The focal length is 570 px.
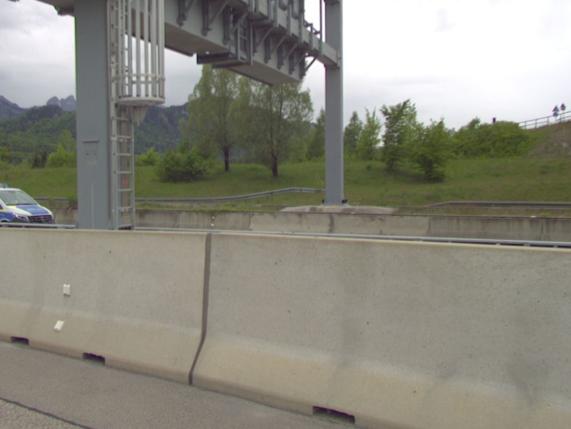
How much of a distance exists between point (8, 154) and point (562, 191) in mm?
55255

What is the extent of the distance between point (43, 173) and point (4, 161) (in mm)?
4662

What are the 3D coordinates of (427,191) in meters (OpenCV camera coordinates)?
(10.27, -1.69, 43.20)

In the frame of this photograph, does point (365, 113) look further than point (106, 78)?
Yes

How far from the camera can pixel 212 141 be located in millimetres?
55797

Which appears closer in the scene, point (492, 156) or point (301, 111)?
point (301, 111)

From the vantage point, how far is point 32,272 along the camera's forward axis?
5.67 m

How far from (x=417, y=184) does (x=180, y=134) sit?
77.0 ft

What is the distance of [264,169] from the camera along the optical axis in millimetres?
60098

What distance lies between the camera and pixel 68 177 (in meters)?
62.5

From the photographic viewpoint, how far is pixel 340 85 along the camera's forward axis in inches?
891

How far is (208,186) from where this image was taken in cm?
5100

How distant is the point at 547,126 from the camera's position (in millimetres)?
64790

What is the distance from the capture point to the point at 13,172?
7300 centimetres

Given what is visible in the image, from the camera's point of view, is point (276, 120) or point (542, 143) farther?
point (542, 143)

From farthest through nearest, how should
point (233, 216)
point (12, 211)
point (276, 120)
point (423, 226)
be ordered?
1. point (276, 120)
2. point (233, 216)
3. point (423, 226)
4. point (12, 211)

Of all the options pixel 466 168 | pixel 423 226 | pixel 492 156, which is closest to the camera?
pixel 423 226

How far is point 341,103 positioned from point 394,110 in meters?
31.8

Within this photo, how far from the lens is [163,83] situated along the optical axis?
865 centimetres

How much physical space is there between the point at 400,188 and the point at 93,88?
41.4m

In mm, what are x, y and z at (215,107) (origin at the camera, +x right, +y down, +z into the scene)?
(-6897, -10179, 54849)

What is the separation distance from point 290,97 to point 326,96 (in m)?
26.8

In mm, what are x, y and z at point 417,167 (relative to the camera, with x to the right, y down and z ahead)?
(12431, -4390, 55867)
